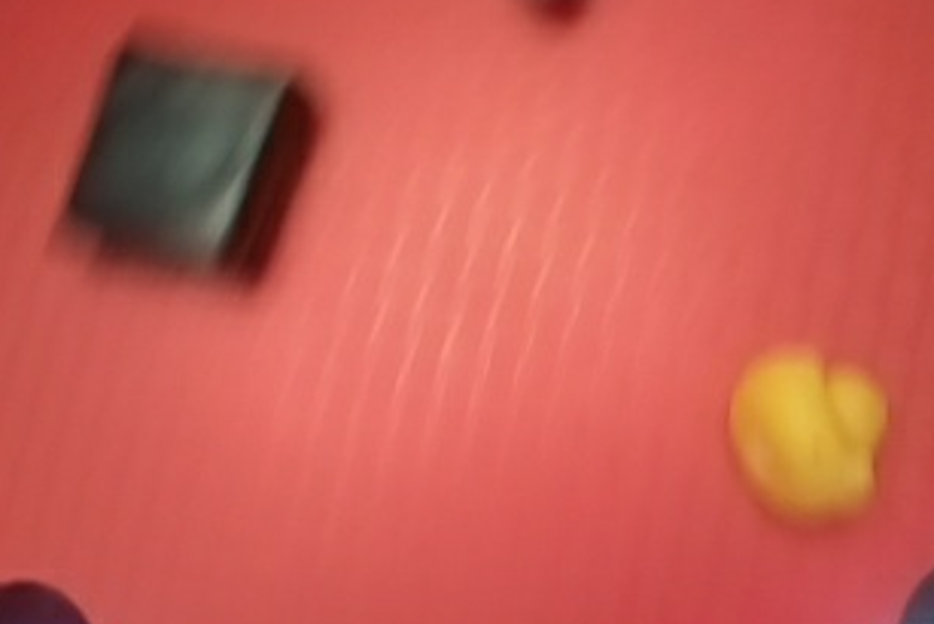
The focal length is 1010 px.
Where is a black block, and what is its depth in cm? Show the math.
Position in the image: (196, 153)
Edges: (161, 256), (224, 66)
Span in the image = sqrt((224 - 161)^2 + (256 - 66)^2) = 200 px
True span ≈ 4.3 cm
Distance from the camera = focal length * true span / span in the image = 1010 * 4.3 / 200 = 21.7 cm
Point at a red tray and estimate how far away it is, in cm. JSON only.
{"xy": [418, 552], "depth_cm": 21.8}
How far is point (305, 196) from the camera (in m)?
0.232
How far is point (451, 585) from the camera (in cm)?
21.6
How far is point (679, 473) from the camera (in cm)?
21.6
